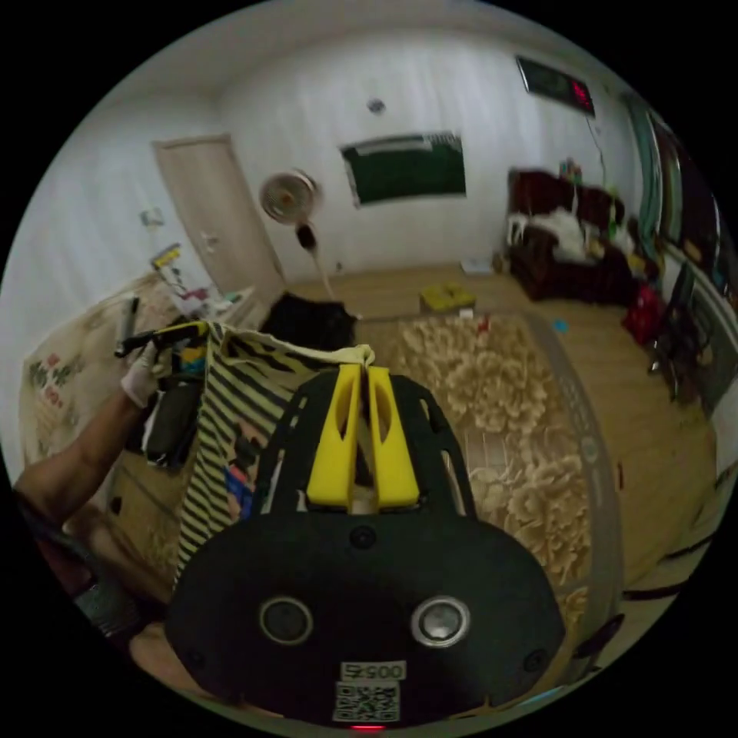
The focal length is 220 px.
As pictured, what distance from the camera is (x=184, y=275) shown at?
1634 millimetres

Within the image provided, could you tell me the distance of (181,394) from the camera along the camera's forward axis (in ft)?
3.413

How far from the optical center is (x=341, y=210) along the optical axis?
94.28 inches

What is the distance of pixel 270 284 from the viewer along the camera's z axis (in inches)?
118.72

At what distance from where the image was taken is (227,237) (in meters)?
2.060

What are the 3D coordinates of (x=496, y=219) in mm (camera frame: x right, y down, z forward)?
(1741, -2089, 2146)

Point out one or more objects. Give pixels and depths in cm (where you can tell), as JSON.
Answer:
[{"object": "standing fan", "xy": [287, 199], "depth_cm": 119.5}, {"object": "dark sofa", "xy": [563, 280]}, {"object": "floral rug", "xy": [500, 408]}, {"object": "shirt", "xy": [231, 400]}]

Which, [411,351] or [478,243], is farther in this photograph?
[478,243]

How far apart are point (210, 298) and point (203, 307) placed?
22.4 centimetres

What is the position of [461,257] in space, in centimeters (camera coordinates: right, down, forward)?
(136.3, -169.4, 269.6)

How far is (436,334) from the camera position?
3.811 feet

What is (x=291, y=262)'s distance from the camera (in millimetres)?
3046

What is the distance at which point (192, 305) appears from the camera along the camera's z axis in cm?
151.1

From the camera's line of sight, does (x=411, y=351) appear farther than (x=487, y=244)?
No

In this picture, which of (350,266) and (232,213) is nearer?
(232,213)

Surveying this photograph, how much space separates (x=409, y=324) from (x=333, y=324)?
19.01 inches

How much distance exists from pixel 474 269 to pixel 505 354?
7.066 ft

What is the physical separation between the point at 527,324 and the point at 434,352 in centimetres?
61.3
